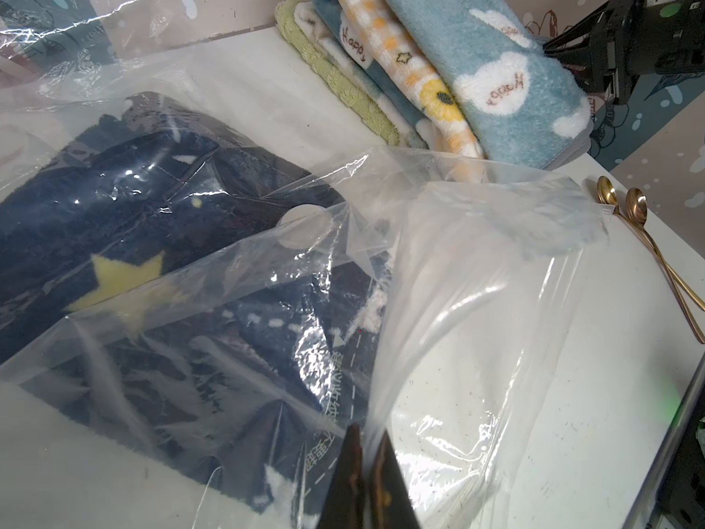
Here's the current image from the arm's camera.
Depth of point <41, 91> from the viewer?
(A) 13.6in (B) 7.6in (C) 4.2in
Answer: (A) 13.6in
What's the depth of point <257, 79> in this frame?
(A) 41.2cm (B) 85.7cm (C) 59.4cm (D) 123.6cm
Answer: (A) 41.2cm
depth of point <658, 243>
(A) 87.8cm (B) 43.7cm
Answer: (B) 43.7cm
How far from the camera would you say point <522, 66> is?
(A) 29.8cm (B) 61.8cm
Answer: (A) 29.8cm
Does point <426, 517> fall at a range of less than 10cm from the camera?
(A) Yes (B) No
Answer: (B) No
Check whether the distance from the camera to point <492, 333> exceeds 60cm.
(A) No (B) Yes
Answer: (A) No
